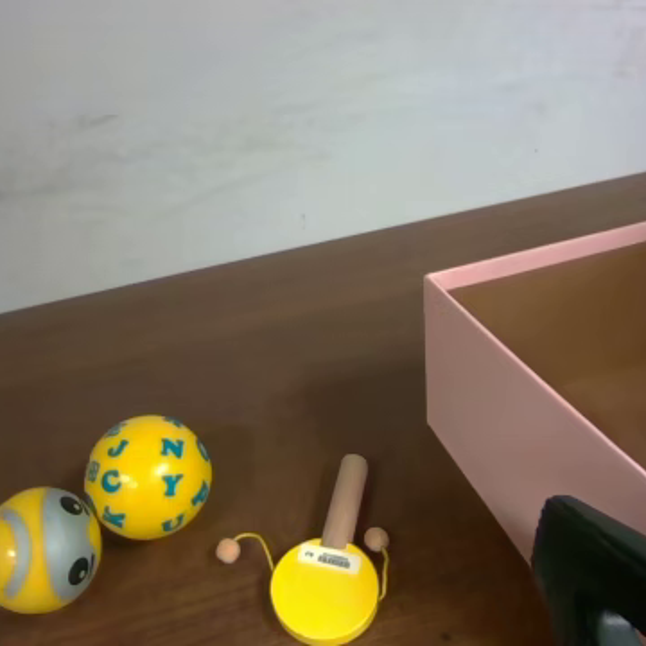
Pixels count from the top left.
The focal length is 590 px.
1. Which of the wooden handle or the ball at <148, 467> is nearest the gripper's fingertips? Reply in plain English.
The ball is nearer.
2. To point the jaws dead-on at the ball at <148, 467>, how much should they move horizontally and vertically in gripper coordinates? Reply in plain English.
It's 2.2 inches to the left and 4.5 inches down in the gripper's frame.
